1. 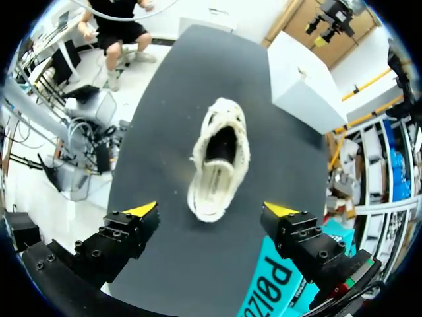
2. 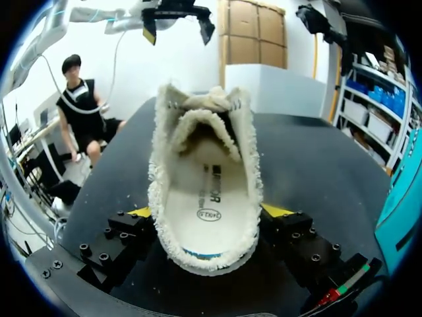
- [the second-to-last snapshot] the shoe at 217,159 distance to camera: 9.2in.
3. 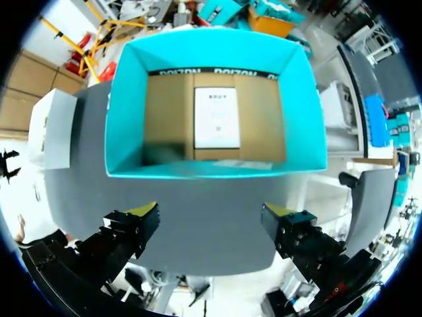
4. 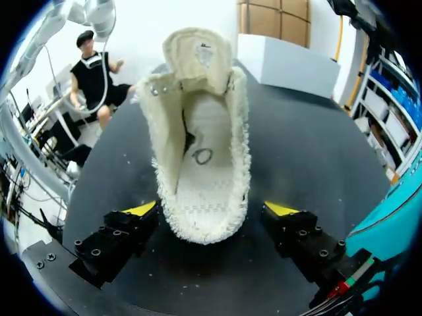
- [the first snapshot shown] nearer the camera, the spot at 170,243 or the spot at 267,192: The spot at 170,243.
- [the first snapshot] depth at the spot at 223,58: 15.8in.
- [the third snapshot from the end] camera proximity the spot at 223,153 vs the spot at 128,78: The spot at 223,153.
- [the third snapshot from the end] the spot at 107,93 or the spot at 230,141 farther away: The spot at 107,93.
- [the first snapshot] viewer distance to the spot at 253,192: 12.5in.
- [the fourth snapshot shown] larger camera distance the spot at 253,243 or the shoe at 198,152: The shoe at 198,152.
